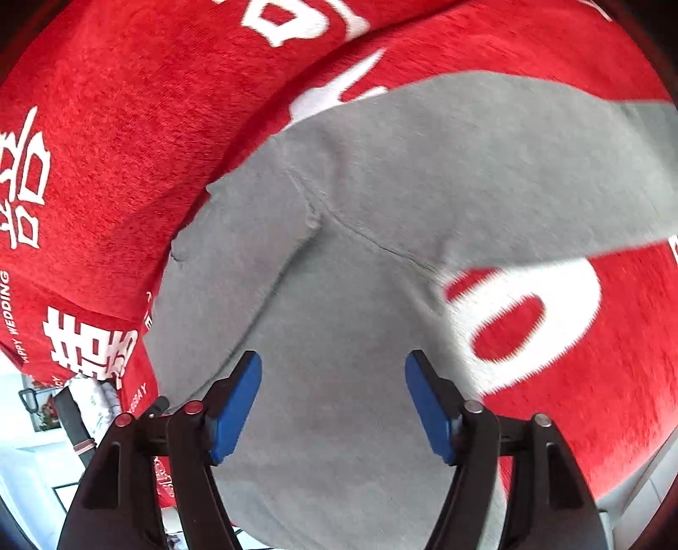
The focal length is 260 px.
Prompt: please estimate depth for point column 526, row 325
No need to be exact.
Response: 9 cm

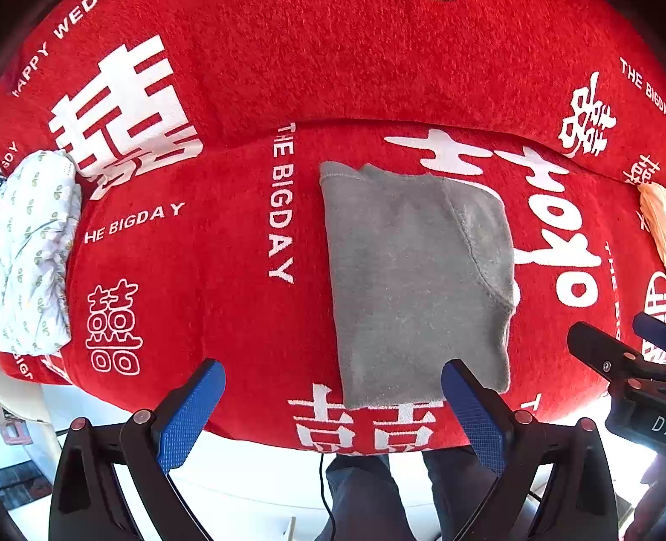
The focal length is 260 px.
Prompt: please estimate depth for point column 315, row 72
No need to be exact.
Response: 28 cm

